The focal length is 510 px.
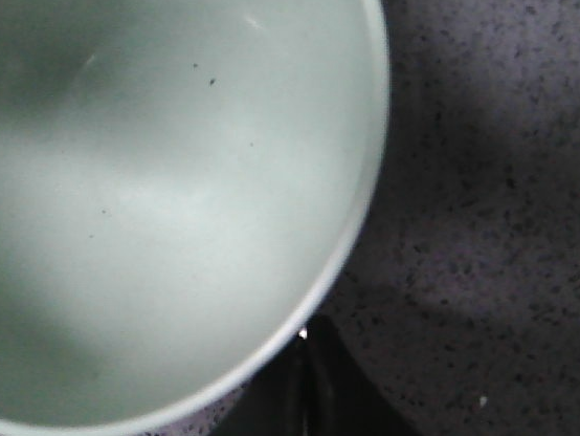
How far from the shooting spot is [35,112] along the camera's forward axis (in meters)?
0.154

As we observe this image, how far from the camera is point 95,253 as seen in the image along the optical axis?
0.481 ft

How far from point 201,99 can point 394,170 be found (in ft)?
0.195

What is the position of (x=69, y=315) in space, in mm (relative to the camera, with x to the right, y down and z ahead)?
(-57, 25, 136)

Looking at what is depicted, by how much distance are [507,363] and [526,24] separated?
0.300 ft

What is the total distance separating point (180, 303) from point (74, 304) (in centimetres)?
2.8

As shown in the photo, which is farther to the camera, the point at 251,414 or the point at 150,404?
the point at 150,404

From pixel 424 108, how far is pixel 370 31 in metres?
0.058

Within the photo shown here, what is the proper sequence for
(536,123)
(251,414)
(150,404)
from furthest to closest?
(536,123) → (150,404) → (251,414)

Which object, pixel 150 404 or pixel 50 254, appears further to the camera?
pixel 50 254

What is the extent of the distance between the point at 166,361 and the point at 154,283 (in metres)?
0.028

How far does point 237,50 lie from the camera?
14.6 cm

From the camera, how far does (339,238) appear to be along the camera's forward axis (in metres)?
0.091

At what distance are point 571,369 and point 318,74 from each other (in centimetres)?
9.8

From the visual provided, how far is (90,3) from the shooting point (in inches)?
5.91

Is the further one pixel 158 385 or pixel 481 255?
pixel 481 255

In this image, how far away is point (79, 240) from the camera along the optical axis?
5.82 inches

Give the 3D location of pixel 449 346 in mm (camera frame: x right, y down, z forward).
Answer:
(43, 35, 138)

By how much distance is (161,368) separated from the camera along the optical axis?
117 mm

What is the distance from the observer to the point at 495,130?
14.1 centimetres

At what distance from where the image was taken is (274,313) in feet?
0.353

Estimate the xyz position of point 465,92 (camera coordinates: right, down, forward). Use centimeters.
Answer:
(4.9, -3.5, 14.3)

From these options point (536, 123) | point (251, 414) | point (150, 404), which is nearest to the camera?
point (251, 414)
